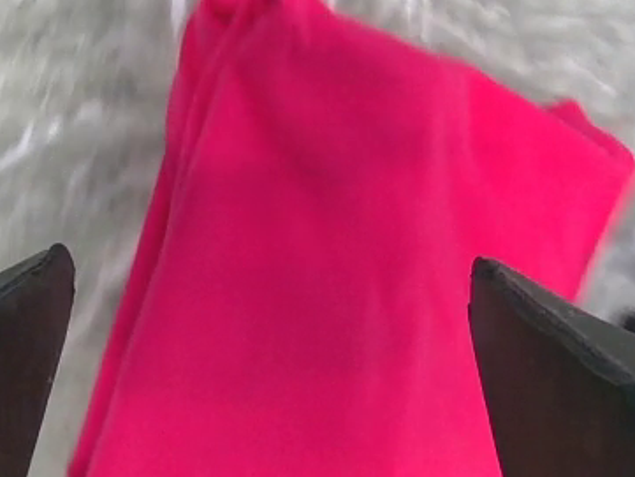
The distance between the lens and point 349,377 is 262 mm.
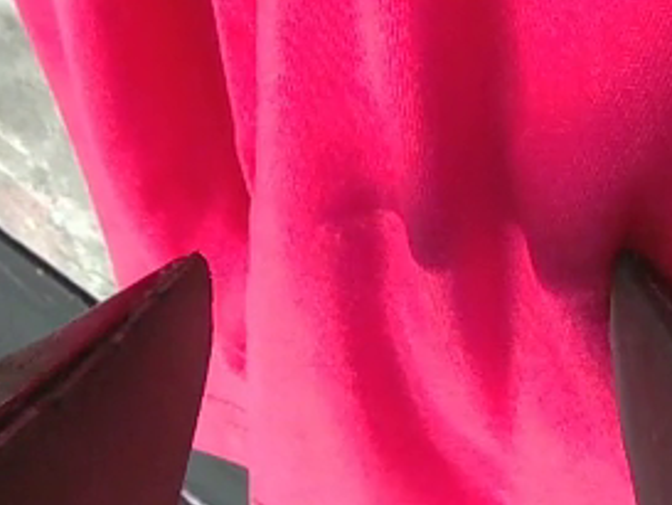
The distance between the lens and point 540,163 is 134 mm.
